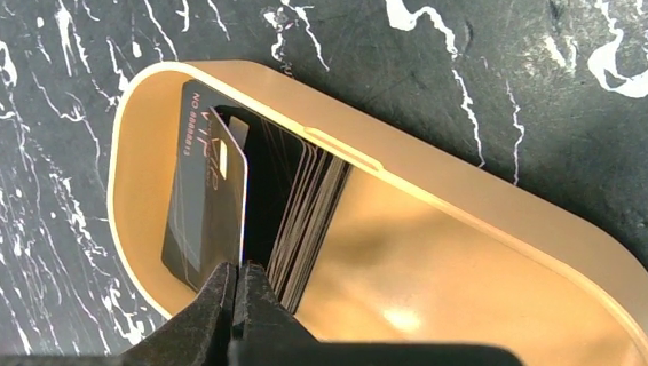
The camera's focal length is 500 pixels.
| lens-to-point at (215, 148) distance | 16.8 centimetres. |
| camera depth of the point at (578, 108) | 14.0 centimetres. |
| depth gap the point at (127, 14) vs the point at (207, 200) | 5.1 centimetres. |
| nearer to lens (the point at (99, 264) / the point at (190, 82)) | The point at (190, 82). |
